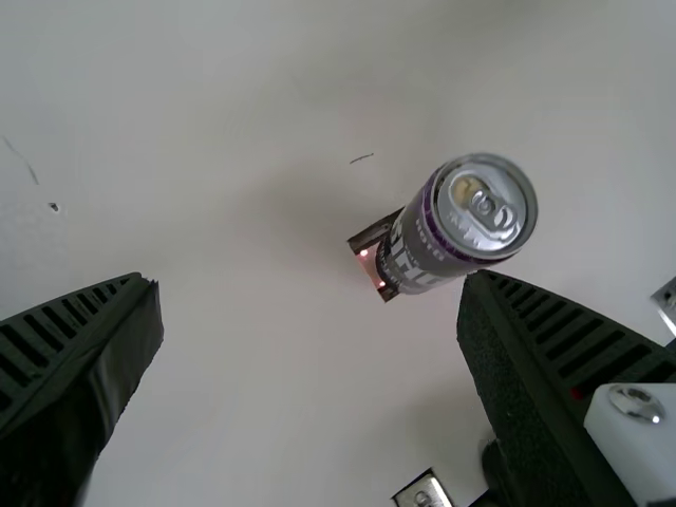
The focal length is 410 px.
Query: What's the camera's distance to the surface at (77, 339)? Roughly is fine. Reply in plain English.
Result: Around 3 inches.
Query: In this photo, does the surface at (356, 274) lie less than 31 inches from the point the shot was taken from?
Result: Yes
Query: Of the two, the surface at (330, 259) and the surface at (457, 236), which is closest to the camera? Reply in plain English.
Result: I'd say the surface at (457, 236).
Query: Could you estimate how far the surface at (364, 227) is from the camera? Roughly is fine. Reply in plain English.
Result: Approximately 14 inches.
Query: Find the distance between the surface at (200, 149) and the surface at (77, 339). Roughly is fine. Reply in plain English.
Result: ~12 inches
Query: Estimate how far from the lens the surface at (661, 313) is. Roughly is fine. Reply in plain English.
Result: 14 inches.
Query: The surface at (200, 149) — depth? Roughly is fine. Reply in plain English.
Result: The depth is 14 inches.
